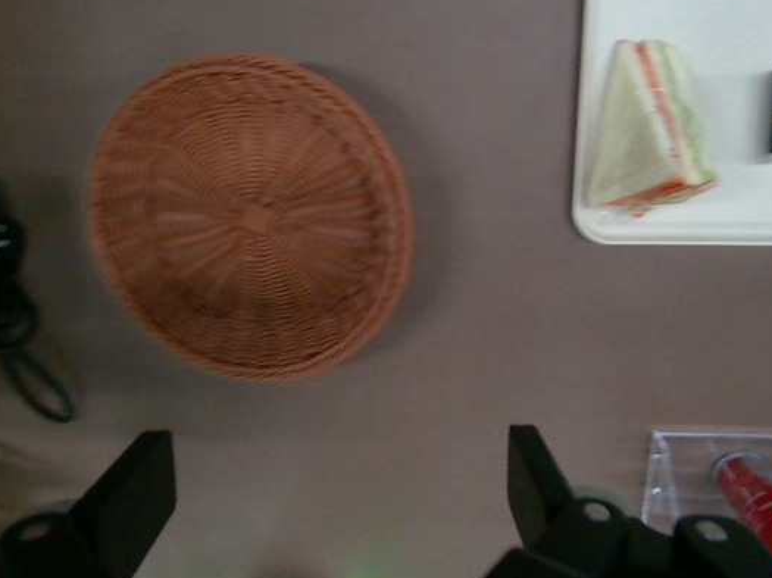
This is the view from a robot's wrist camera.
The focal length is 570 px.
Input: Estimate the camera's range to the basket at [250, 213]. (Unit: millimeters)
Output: 539 millimeters.
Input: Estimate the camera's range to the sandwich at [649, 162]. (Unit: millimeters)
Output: 459 millimeters.
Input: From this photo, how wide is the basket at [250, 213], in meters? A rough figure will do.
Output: Just about 0.29 meters.
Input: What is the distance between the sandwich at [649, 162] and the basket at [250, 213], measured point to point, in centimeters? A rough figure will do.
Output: The distance is about 36 centimeters.
